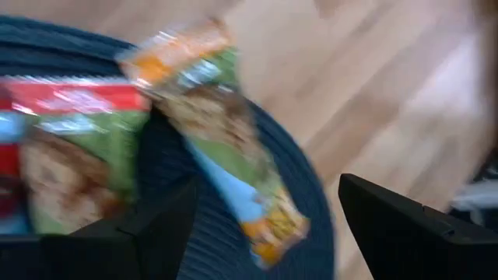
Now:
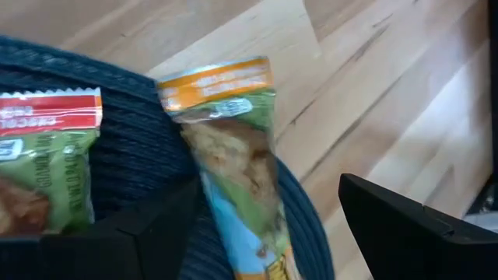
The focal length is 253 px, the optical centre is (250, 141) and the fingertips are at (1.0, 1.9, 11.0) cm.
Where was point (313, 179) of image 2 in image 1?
[317, 149]
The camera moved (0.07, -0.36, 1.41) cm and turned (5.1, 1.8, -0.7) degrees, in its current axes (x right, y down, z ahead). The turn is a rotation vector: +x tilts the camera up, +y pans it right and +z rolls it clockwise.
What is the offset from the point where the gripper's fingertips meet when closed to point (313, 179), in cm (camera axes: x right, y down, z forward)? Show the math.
Match in image 1: (317, 149)
Lens distortion: small
Without the rotation = (317, 149) rotated by (-5.1, -1.8, 0.7) degrees = (309, 172)
Disparity in y = 172 - 179 = -7 px, too small to triangulate
Depth ≈ 14.9 cm
Right of the camera = (x - centre x) · depth / focal length = (313 - 250) · 14.9 / 253 = 3.7 cm
Down from the camera = (y - centre y) · depth / focal length = (179 - 141) · 14.9 / 253 = 2.2 cm
From the fingertips = (right, down, depth) - fingertips = (3.7, 2.2, 14.9) - (1.0, 1.9, 11.0) = (2.7, 0.3, 3.9) cm
Between the fingers? no
